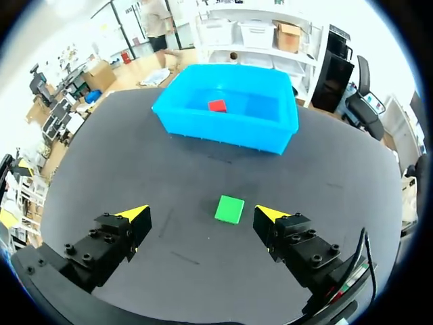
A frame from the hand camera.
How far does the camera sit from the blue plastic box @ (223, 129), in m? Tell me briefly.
From the lens, the blue plastic box @ (223, 129) is about 0.210 meters away.
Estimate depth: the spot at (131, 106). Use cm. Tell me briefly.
From the viewpoint of this photo, the spot at (131, 106) is 34.6 centimeters away.
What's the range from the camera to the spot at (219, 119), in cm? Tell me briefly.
Measured from the camera, the spot at (219, 119) is 19.2 centimeters away.
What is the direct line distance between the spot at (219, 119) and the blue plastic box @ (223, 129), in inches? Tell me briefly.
Straight-line distance, the spot at (219, 119) to the blue plastic box @ (223, 129): 0.9 inches.
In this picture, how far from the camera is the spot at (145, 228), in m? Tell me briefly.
Seen from the camera, the spot at (145, 228) lies at a depth of 0.086 meters.
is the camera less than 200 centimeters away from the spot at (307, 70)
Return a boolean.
true
